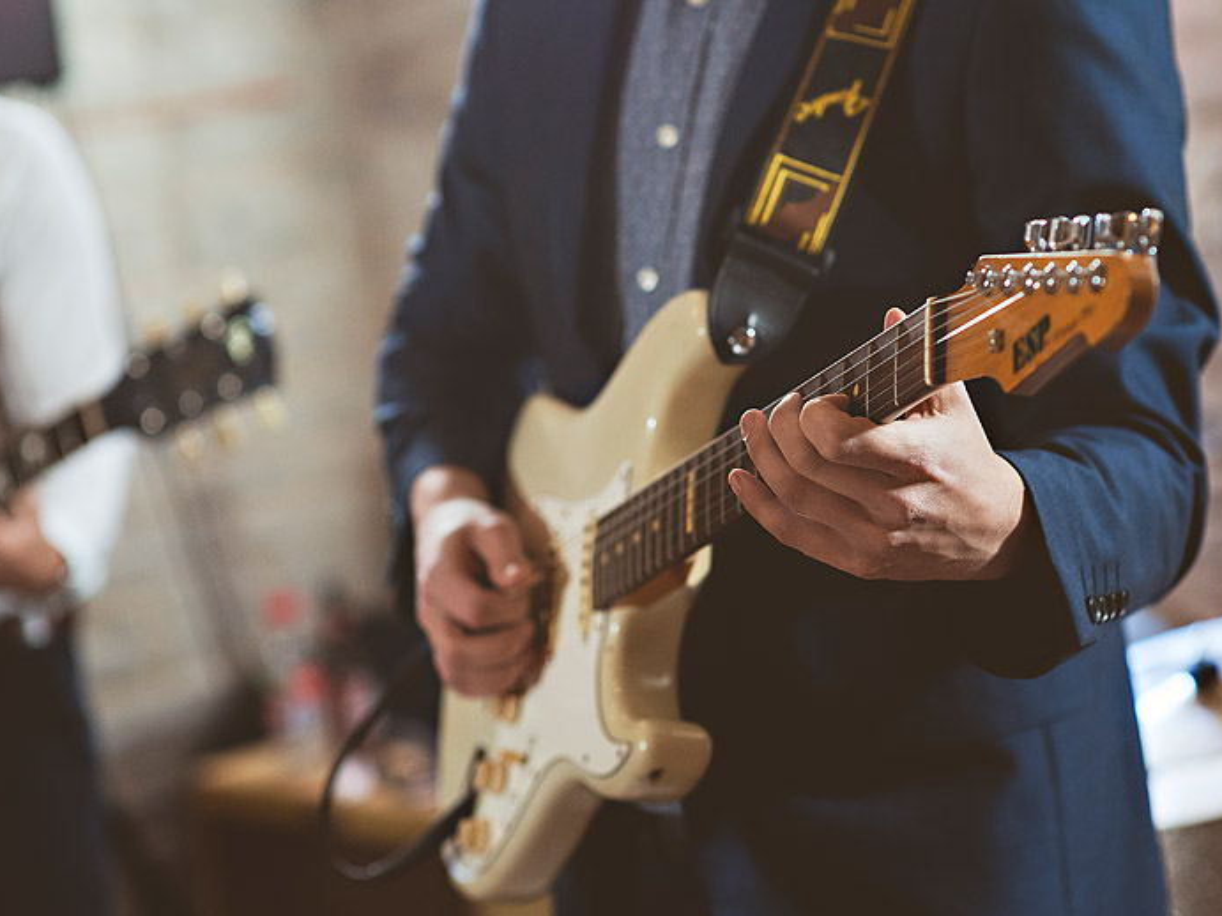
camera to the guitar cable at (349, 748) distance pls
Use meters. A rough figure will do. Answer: 1.56
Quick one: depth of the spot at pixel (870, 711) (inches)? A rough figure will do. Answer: 51
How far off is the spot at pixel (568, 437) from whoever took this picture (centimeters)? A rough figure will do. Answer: 144
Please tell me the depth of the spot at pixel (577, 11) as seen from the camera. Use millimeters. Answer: 1443
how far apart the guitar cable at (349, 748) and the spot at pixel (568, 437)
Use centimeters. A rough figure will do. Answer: 30
